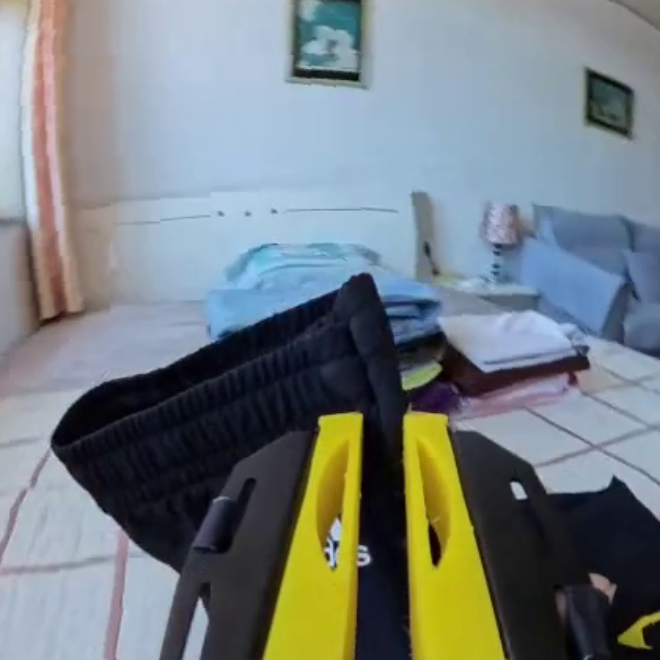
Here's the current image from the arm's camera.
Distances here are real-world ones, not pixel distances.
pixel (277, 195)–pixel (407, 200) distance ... 0.94 metres
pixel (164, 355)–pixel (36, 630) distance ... 1.28 metres
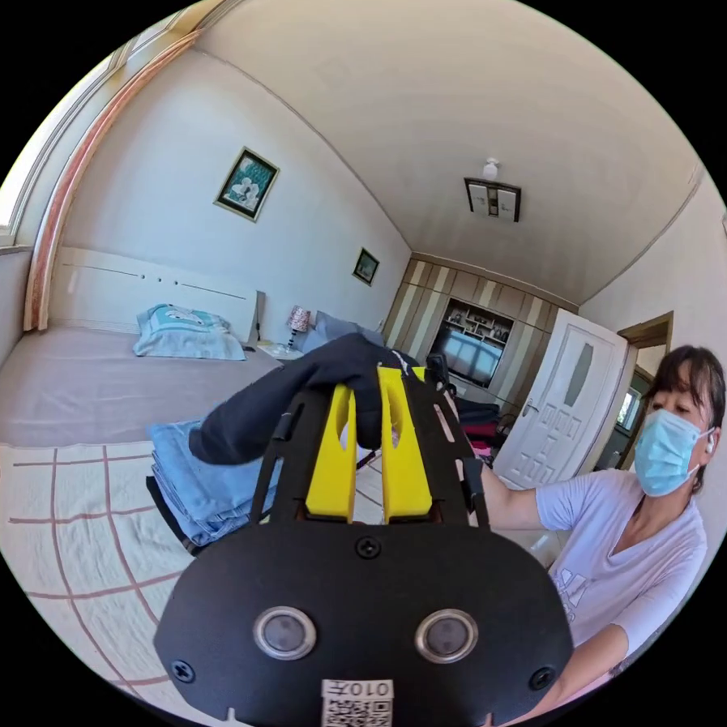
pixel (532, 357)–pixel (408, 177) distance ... 3.69 metres
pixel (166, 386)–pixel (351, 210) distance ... 3.39 metres
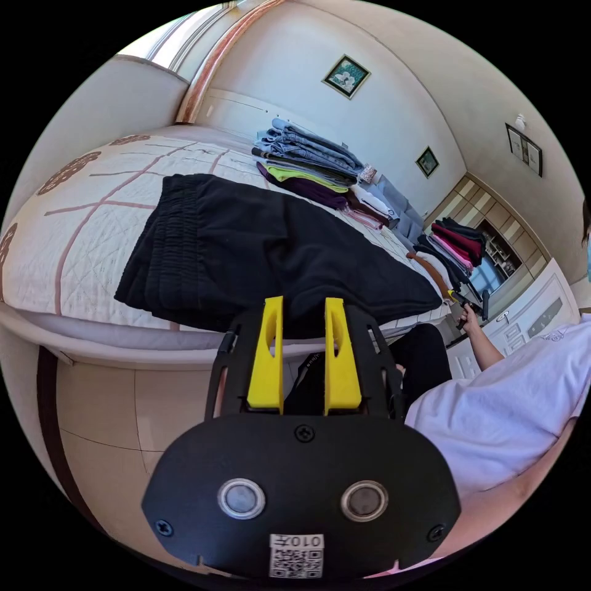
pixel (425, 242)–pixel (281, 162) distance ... 1.18 metres
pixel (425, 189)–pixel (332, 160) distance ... 4.16 metres
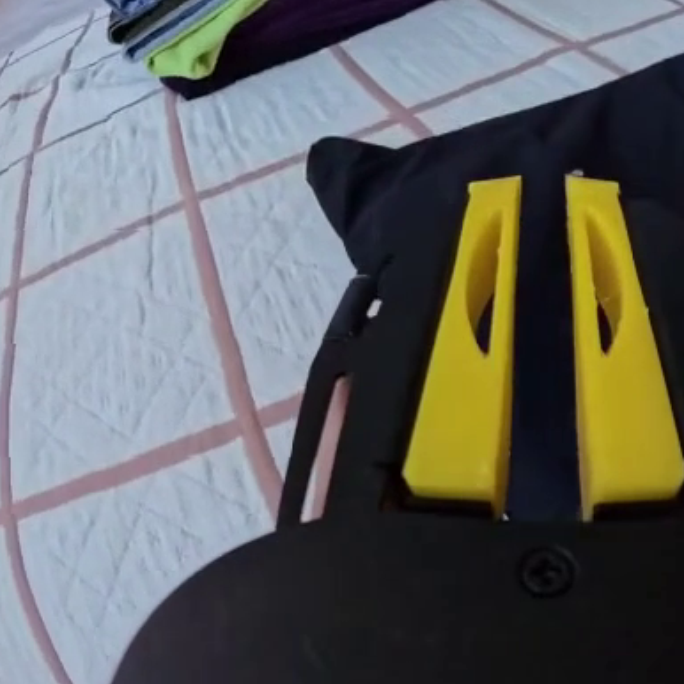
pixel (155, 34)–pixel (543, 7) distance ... 0.56 metres
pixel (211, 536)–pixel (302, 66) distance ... 0.57 metres
